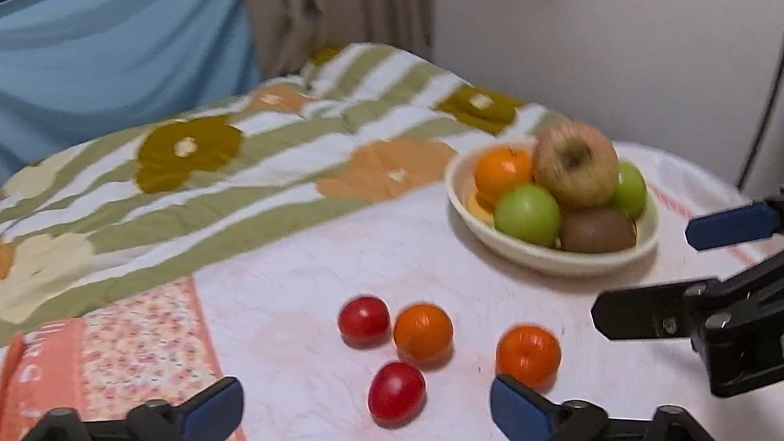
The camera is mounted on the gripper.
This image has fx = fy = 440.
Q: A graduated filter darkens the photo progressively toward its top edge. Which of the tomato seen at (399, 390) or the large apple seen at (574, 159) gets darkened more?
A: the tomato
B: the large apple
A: B: the large apple
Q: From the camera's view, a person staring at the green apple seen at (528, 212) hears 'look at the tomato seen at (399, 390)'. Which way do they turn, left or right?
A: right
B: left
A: B: left
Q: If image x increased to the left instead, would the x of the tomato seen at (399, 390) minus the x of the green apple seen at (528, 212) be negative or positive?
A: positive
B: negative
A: A: positive
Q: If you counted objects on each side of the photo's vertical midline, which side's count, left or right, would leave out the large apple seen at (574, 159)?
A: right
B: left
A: B: left
